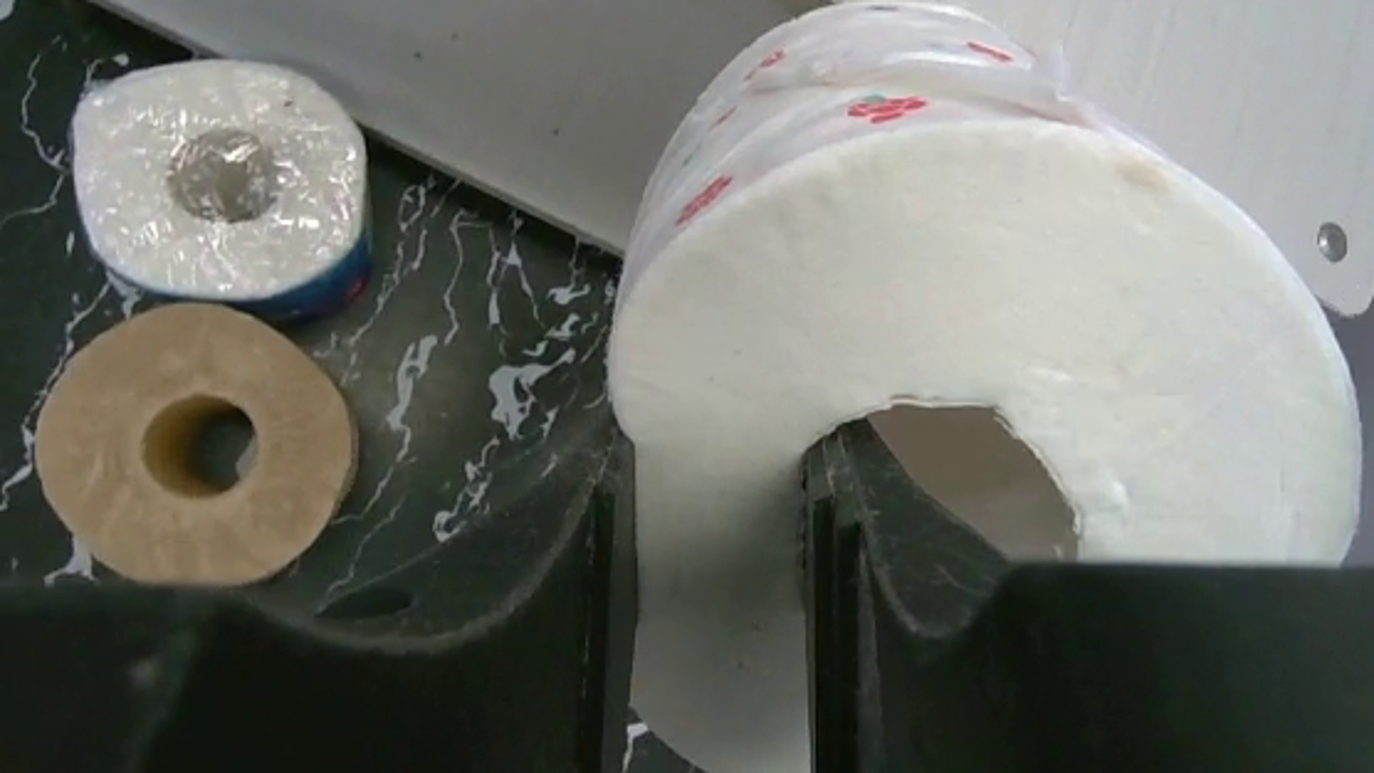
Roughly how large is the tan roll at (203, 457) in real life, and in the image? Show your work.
Real span ≈ 11.3 cm
Endpoints: (88, 343), (298, 552)
Apparent span = sqrt((298 - 88)^2 + (552 - 343)^2) = 296 px
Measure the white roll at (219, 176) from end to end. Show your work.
Real span ≈ 9.9 cm
Endpoints: (219, 60), (219, 300)
Apparent span = 300 - 60 = 240 px
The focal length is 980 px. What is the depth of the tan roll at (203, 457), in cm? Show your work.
Distance = focal length * real span / apparent span = 980 * 11.3 / 296 = 37.4 cm
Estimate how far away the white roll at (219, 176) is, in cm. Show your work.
Distance = focal length * real span / apparent span = 980 * 9.9 / 240 = 40.4 cm
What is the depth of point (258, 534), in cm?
38.3
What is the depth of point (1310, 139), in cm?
28.8
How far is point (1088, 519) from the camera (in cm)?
12.8
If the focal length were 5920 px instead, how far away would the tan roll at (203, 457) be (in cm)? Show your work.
Distance = focal length * real span / apparent span = 5920 * 11.3 / 296 = 226.0 cm
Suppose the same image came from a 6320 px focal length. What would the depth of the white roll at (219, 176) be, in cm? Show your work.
Distance = focal length * real span / apparent span = 6320 * 9.9 / 240 = 260.7 cm
